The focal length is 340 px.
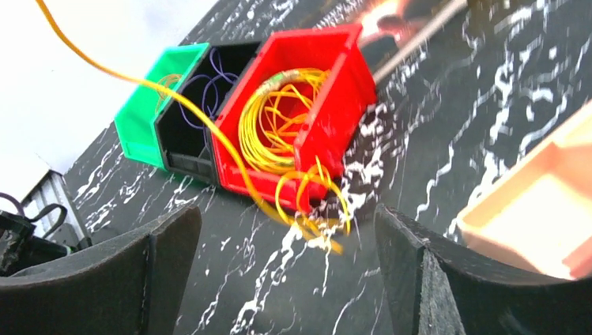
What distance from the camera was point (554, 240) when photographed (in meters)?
0.22

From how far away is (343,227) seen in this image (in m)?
0.31

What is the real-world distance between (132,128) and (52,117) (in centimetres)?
30.2

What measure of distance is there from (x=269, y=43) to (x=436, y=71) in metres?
0.18

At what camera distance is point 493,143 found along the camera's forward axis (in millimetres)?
280

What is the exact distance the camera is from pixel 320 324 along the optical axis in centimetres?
27.2

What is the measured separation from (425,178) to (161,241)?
0.24 metres

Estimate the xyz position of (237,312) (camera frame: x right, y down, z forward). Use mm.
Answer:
(-54, 135, 317)

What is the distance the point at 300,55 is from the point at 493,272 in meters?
0.35

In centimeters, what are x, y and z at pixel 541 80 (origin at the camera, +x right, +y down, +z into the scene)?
(21.0, -7.4, 28.7)

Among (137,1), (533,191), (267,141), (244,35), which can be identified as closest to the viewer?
(533,191)

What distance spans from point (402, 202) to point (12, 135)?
29.24 inches

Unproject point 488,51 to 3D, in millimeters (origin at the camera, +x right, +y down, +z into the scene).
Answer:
(189, -114, 331)

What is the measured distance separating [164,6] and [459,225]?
0.76 metres

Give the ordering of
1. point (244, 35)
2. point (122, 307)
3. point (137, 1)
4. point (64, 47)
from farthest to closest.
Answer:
point (137, 1) → point (64, 47) → point (244, 35) → point (122, 307)

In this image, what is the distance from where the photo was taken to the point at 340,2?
49.6 centimetres

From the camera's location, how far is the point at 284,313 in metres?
0.29

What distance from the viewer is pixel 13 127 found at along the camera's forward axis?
659mm

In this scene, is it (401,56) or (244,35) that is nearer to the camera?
(401,56)

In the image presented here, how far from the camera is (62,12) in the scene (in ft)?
2.11

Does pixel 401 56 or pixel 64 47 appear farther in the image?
pixel 64 47

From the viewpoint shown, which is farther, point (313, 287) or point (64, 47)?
point (64, 47)

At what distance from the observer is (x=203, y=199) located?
0.43 metres
